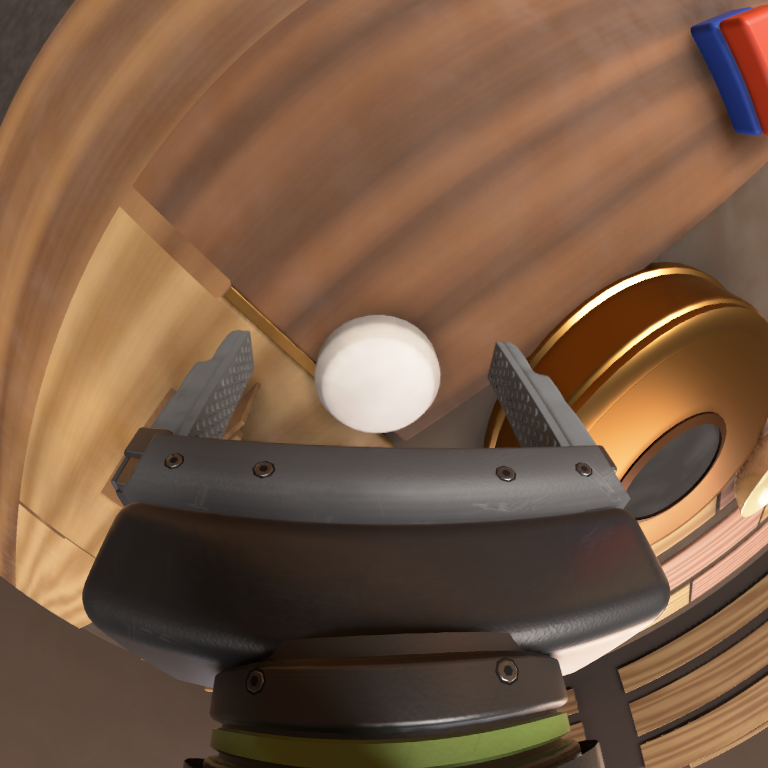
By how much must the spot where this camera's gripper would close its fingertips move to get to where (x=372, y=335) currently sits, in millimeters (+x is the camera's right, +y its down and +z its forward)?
(-1, -10, 15)

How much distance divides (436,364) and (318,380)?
0.208ft

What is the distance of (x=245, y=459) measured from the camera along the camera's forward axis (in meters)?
0.071

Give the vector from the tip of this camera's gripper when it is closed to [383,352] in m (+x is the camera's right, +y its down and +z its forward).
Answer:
(0.004, -0.002, 0.016)

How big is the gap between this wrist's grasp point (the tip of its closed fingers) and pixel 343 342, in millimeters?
25

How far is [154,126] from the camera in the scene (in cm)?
12.5

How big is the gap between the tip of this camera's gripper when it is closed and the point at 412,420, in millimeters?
57

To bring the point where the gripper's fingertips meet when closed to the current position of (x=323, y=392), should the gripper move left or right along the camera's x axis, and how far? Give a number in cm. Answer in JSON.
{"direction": "left", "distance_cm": 2.7}

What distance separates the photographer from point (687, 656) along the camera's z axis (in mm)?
895

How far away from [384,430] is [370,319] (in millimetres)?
64

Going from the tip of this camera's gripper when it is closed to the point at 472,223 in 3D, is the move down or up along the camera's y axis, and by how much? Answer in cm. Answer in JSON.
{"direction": "up", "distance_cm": 6.6}

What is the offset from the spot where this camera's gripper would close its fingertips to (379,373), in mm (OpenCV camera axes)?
(2, 8, 22)

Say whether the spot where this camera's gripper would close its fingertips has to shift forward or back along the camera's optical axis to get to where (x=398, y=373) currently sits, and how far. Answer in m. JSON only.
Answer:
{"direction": "forward", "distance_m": 0.023}

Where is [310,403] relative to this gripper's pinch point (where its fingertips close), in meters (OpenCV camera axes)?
(-0.040, 0.025, 0.056)

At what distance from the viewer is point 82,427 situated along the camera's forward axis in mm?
224

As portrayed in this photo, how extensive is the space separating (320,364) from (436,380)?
2.45 inches

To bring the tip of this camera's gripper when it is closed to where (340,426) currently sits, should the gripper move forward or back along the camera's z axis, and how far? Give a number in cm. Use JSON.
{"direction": "forward", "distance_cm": 6.7}

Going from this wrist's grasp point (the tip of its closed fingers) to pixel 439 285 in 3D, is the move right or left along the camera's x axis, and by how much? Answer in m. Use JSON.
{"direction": "right", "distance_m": 0.033}

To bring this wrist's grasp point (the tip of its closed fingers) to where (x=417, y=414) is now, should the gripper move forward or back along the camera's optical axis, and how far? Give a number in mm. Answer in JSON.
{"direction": "forward", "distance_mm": 39}

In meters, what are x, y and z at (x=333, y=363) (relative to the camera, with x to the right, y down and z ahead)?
(-0.025, -0.010, 0.183)
